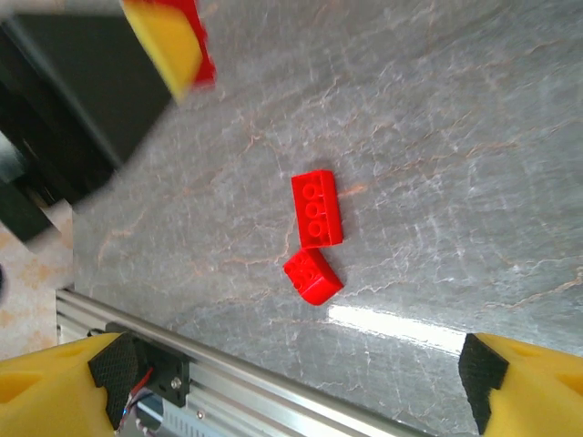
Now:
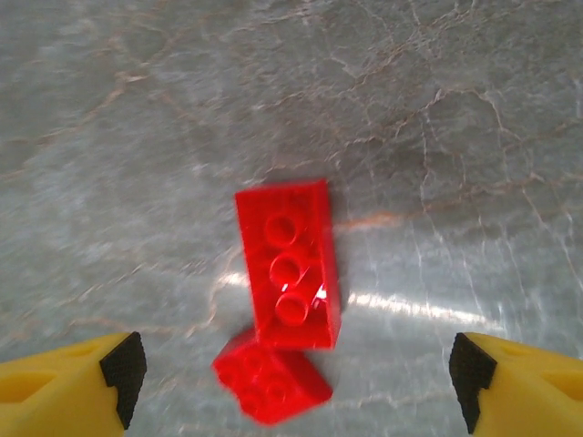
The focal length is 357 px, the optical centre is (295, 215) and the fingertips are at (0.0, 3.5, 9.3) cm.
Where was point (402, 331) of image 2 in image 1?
[373, 247]
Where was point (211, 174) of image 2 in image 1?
[287, 176]
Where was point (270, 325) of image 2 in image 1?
[305, 238]
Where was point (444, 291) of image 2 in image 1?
[389, 221]
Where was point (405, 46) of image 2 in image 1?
[361, 110]
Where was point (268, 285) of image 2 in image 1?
[304, 218]
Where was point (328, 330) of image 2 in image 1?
[329, 236]
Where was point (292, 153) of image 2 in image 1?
[320, 162]
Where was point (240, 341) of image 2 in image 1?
[295, 253]
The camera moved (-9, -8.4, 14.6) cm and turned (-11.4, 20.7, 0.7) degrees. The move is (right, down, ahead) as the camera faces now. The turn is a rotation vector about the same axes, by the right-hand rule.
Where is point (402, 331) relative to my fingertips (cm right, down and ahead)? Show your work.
In image 1: (373, 247)
Lens distortion: small
With the camera's turn undone = (373, 247) rotated by (11.4, -20.7, -0.7) degrees = (242, 175)
Parallax in x = 242 - 402 = -160 px
Pixels from centre = 242 - 295 = -53 px
Depth = (focal length · move right - pixels from centre · move ahead) / parallax = (357 · (-9) - (-53) · 14.6) / (-160) = (-3213 - (-773.8)) / (-160) = -2439.2 / (-160) = 15.2 cm
Right of the camera = (x - centre x) · depth / focal length = (402 - 295) · 15.2 / 357 = 4.6 cm
Down from the camera = (y - centre y) · depth / focal length = (331 - 215) · 15.2 / 357 = 4.9 cm
From the fingertips = (right, down, depth) - fingertips = (4.6, 4.9, 15.2) - (0.0, 3.5, 9.3) = (4.6, 1.4, 5.9) cm
Between the fingers? no
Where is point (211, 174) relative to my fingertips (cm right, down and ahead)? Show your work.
In image 1: (287, 176)
Lens distortion: small
With the camera's turn undone = (287, 176) rotated by (11.4, -20.7, -0.7) degrees = (146, 95)
Parallax in y = 95 - 174 = -79 px
Pixels from centre = 95 - 215 = -120 px
Depth = (focal length · move down - pixels from centre · move ahead) / parallax = (357 · (-8.4) - (-120) · 14.6) / (-79) = (-2998.8 - (-1752)) / (-79) = -1246.8 / (-79) = 15.8 cm
Right of the camera = (x - centre x) · depth / focal length = (211 - 295) · 15.8 / 357 = -3.7 cm
Down from the camera = (y - centre y) · depth / focal length = (174 - 215) · 15.8 / 357 = -1.8 cm
From the fingertips = (right, down, depth) - fingertips = (-3.7, -1.8, 15.8) - (0.0, 3.5, 9.3) = (-3.7, -5.3, 6.5) cm
Between the fingers? no
